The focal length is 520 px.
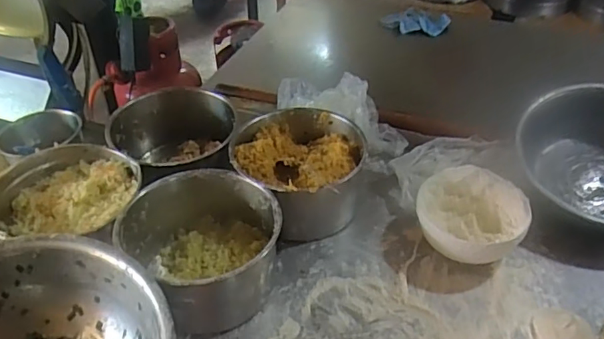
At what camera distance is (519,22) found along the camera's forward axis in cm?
227.6

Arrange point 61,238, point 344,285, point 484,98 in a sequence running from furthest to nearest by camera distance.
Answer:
point 484,98, point 344,285, point 61,238

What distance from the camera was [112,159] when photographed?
0.818m

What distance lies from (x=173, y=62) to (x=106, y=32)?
273mm

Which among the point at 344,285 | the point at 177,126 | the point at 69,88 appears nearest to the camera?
the point at 344,285

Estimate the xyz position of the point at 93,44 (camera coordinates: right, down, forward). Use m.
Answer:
(-0.713, -0.426, 1.790)

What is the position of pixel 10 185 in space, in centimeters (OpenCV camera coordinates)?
(-43.0, 2.4, 77.3)

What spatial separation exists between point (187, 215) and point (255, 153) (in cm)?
14.1

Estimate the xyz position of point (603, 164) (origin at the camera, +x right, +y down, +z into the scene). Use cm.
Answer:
(51.6, -0.9, 89.7)

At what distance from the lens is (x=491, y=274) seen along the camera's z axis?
30.09 inches

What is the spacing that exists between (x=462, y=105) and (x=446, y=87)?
4.63 inches

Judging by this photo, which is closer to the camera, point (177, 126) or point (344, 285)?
point (344, 285)

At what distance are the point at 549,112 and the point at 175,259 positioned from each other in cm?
66.4

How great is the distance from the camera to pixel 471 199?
2.709 feet

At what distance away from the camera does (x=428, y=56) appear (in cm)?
257.0

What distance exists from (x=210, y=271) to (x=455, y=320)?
345 mm

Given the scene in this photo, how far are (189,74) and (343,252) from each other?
45.67 inches

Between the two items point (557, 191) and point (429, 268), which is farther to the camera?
point (557, 191)

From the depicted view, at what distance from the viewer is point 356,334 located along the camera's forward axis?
691mm

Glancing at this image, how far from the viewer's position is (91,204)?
0.751 meters

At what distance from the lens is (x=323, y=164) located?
82.4cm

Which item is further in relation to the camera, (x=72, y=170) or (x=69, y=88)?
(x=69, y=88)

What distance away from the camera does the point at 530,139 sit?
90.1 cm
